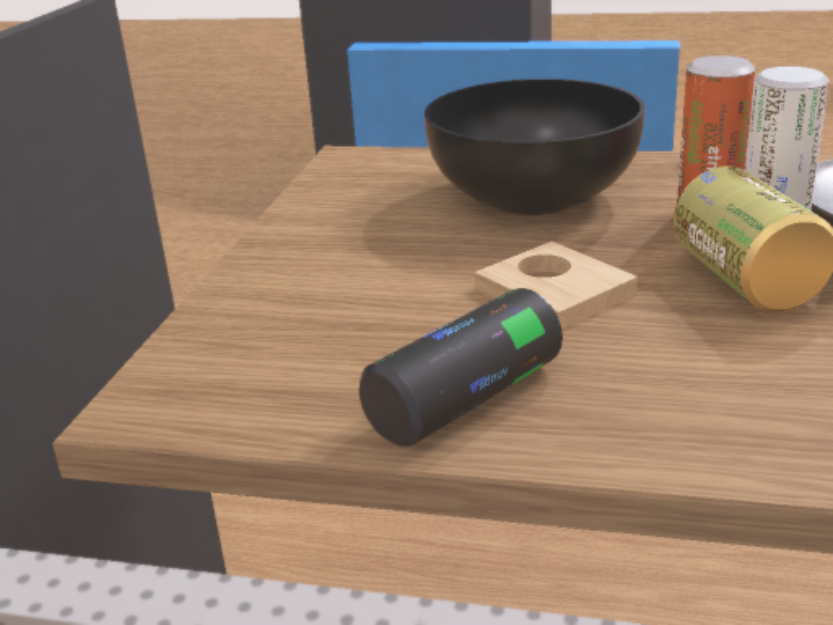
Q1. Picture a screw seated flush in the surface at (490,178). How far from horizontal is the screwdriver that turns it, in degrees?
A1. 18

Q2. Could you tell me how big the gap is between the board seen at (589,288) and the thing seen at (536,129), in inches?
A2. 2.0

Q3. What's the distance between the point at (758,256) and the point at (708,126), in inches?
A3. 6.5

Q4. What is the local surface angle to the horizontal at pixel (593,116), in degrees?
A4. 75

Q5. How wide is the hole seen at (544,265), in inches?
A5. 1.6

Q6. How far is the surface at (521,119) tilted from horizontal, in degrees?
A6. 69

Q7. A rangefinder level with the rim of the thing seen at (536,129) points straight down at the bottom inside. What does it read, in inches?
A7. 3.3

